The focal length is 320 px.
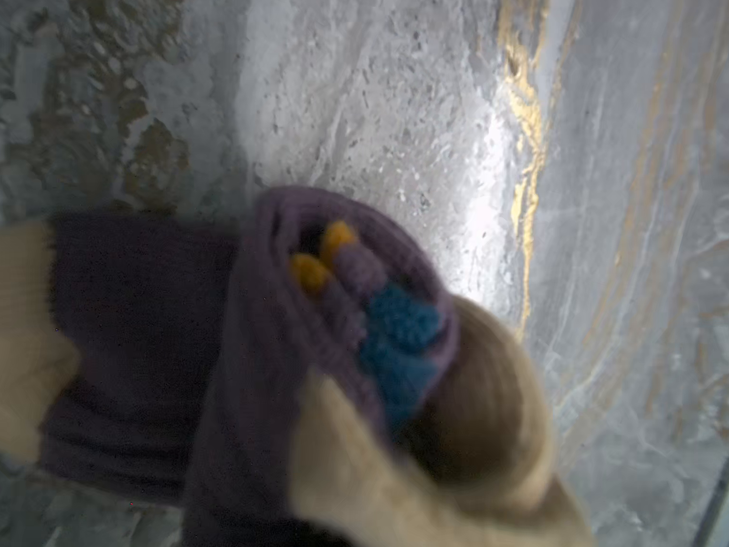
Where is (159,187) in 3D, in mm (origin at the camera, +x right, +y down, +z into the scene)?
(-48, -19, 75)

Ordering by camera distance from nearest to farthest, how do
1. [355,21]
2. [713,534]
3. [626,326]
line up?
[355,21], [626,326], [713,534]

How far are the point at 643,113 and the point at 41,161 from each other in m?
0.14

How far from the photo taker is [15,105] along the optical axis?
67 millimetres

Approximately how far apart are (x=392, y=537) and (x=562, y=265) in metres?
0.07

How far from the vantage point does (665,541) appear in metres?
0.12

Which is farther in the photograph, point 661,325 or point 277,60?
point 661,325

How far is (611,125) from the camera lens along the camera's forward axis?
0.247 ft

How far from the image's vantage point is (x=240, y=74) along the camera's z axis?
6.8 cm

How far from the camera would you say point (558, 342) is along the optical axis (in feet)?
0.30

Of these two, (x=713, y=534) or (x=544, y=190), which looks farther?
(x=713, y=534)

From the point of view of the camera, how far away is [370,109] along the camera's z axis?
0.07 meters

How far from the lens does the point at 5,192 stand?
0.07m

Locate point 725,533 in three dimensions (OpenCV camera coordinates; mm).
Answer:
(136, 92, 123)

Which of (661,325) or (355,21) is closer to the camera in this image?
(355,21)

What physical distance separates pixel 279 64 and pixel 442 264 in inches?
2.24

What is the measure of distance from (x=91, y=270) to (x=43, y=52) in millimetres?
43

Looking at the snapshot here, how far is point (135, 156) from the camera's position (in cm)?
7.2

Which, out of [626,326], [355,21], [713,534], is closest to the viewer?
[355,21]

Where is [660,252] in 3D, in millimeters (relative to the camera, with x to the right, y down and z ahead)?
(81, -5, 86)

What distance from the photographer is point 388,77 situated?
6.9cm

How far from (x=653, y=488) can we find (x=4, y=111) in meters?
0.21
